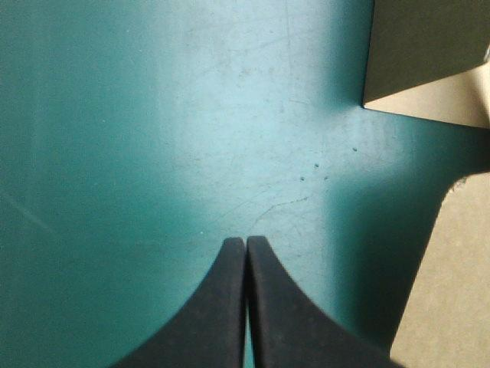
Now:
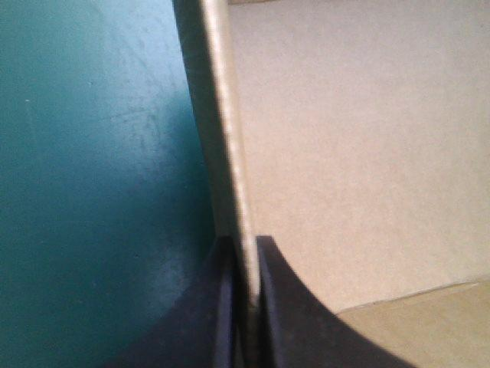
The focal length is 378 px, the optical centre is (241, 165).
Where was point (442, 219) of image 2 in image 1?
out of view
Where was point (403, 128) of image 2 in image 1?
out of view
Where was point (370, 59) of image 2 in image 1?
out of view
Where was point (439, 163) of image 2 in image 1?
out of view
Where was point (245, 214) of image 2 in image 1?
moved
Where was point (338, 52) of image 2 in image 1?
out of view
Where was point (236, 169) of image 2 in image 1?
moved
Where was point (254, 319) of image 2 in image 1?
on the gripper
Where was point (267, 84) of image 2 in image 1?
out of view
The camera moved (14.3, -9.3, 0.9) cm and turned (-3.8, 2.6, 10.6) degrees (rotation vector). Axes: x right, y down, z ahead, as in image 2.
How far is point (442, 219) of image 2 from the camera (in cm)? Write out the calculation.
Match in image 1: out of view, so can't triangulate
Depth ~ 20.7 cm
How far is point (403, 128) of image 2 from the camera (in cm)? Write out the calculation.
Match in image 1: out of view, so can't triangulate
Depth ~ 19.4 cm
